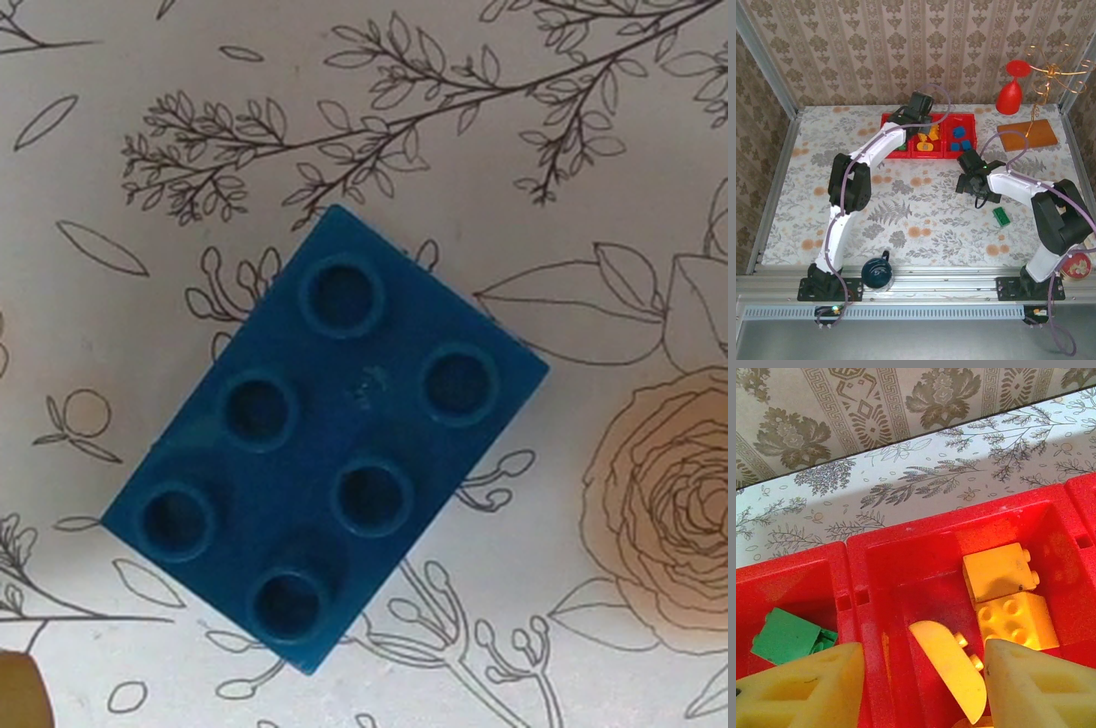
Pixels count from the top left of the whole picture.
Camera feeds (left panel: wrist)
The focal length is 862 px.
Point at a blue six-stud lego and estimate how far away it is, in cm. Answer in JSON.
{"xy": [324, 465], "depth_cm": 10.0}
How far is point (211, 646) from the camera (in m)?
0.123
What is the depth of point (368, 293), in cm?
9.8
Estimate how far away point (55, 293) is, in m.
0.118
